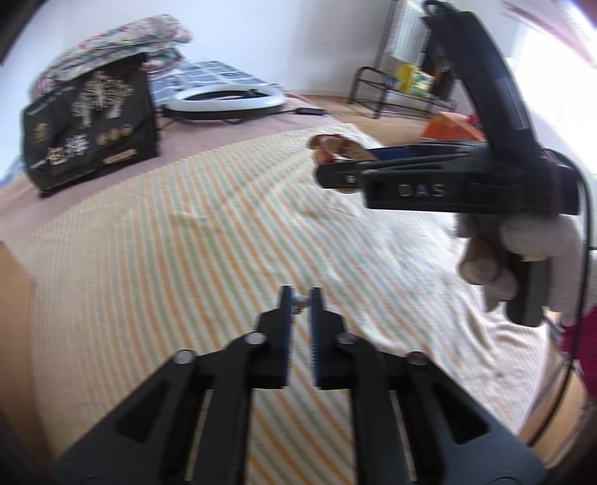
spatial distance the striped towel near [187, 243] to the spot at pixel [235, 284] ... 0.058 m
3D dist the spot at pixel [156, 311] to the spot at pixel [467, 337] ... 0.261 m
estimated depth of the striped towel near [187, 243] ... 0.178 m
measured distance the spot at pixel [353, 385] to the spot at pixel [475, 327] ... 0.189 m
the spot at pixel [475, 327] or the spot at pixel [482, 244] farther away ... the spot at pixel [475, 327]
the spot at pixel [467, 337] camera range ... 0.155 m
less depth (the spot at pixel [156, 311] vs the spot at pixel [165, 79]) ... the spot at pixel [156, 311]
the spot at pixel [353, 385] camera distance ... 0.062 m
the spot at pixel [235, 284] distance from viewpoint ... 0.163 m
